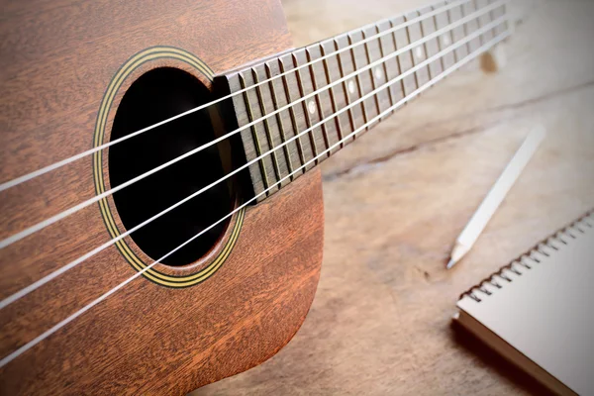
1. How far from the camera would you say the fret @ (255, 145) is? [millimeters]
around 316 millimeters
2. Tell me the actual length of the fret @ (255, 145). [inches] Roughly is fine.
around 2 inches
